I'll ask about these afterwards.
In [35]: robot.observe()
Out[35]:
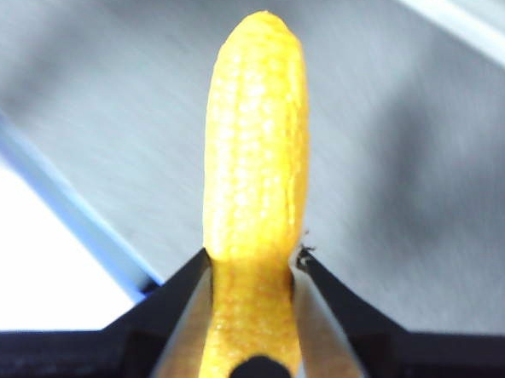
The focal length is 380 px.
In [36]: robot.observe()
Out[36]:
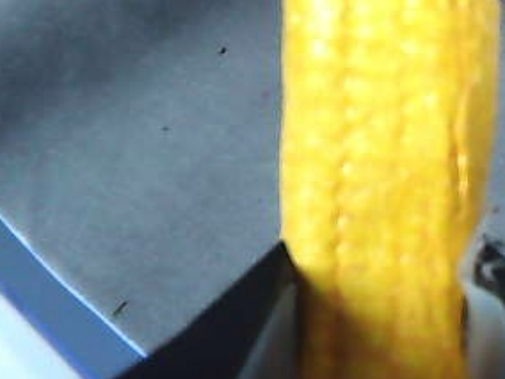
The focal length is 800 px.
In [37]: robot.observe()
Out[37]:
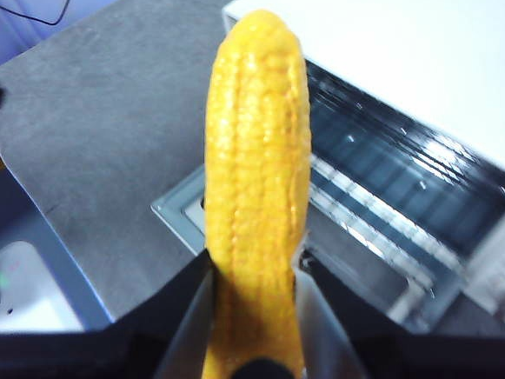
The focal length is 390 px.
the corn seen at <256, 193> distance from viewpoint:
0.111 m
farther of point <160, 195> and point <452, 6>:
point <160, 195>
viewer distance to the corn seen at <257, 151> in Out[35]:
0.110 m
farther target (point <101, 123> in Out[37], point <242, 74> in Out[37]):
point <101, 123> in Out[37]
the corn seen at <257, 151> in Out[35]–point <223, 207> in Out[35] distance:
0.019 m
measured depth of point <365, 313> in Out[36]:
0.117 m
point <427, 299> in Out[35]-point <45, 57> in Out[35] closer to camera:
point <427, 299> in Out[35]
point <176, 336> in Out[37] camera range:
0.083 m
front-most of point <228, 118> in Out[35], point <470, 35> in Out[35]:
point <228, 118> in Out[35]
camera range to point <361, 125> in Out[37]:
0.502 m
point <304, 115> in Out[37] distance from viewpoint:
0.113 m
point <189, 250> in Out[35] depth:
0.295 m
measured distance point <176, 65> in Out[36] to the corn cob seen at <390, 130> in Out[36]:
0.399 m
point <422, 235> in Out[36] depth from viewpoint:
0.113 m
